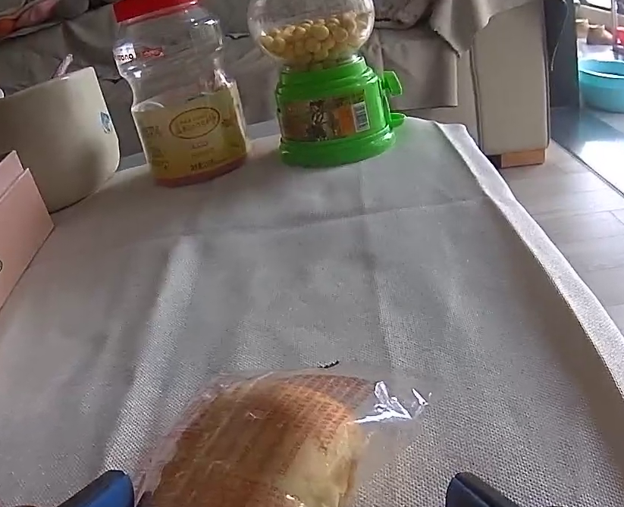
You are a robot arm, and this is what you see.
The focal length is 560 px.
A straight line from the cloth at (356, 258) to pixel (227, 501) would be 18 centimeters long.
From the viewpoint, the cloth at (356, 258) is farther than the bread packet at (258, 502) by approximately 17 centimeters.
Of pixel (275, 173) and pixel (195, 238), the one nearer the lens is pixel (195, 238).
The camera's distance to pixel (454, 61) comes out to 145 centimeters.
The depth of pixel (227, 501) is 11 centimeters.
The distance from the camera to pixel (468, 71) is 149 centimeters.
Of pixel (402, 47) and pixel (437, 425), the one nearer the lens is pixel (437, 425).
distance from the bread packet at (258, 502) to pixel (402, 47) is roughly 149 centimeters
